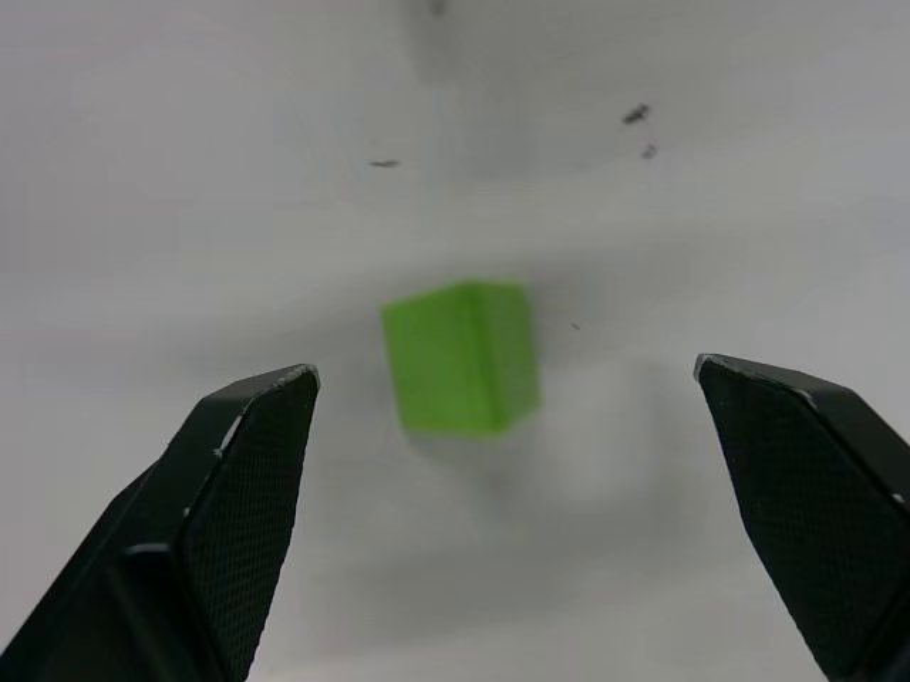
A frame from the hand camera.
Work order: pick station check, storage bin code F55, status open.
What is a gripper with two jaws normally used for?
It is normally used for grasping and moving objects.
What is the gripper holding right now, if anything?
Nothing, its jaws are open.
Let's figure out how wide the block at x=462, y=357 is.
0.033 m.
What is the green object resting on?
The green block is resting on a white surface.
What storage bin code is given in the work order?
The storage bin code is F55.
